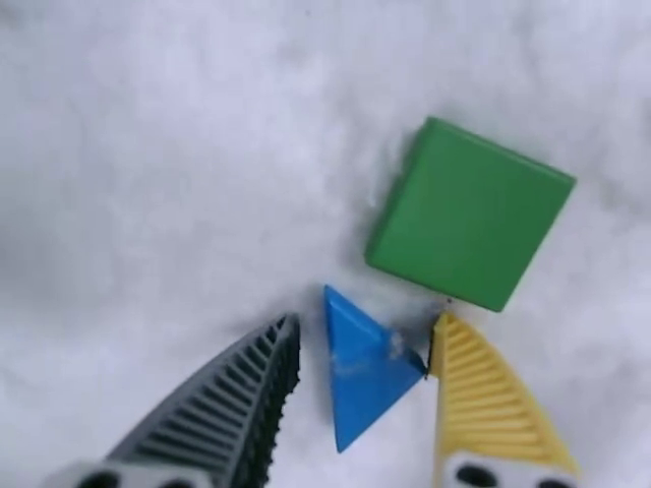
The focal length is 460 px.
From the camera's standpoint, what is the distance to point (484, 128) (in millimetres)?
108

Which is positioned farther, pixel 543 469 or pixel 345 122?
pixel 345 122

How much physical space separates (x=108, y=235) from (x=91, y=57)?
0.042 meters

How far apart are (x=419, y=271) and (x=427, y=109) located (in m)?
0.038

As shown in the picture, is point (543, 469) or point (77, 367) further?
point (77, 367)

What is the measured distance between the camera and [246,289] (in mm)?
122

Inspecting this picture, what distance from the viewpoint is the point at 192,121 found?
108 millimetres

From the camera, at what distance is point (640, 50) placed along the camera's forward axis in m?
0.103

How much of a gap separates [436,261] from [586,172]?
0.042m

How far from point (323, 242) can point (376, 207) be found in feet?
0.053

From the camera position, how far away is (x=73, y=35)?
0.102m

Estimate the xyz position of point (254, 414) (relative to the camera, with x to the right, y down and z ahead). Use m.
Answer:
(-0.014, 0.033, 0.091)

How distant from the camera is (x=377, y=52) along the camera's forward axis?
0.103 metres

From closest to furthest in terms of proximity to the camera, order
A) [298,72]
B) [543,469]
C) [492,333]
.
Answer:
[543,469] < [298,72] < [492,333]

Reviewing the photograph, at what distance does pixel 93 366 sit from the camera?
129 millimetres

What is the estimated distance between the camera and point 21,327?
0.412 ft

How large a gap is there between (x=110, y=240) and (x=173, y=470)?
6.4 cm

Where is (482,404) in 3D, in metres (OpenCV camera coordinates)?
(0.032, 0.032, 0.094)

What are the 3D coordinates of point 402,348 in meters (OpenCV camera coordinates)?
(0.021, 0.027, 0.123)

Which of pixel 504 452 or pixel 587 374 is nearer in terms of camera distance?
pixel 504 452

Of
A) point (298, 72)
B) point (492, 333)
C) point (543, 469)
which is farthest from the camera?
point (492, 333)

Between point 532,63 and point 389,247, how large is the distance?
0.052 metres

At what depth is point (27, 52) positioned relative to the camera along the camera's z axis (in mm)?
103
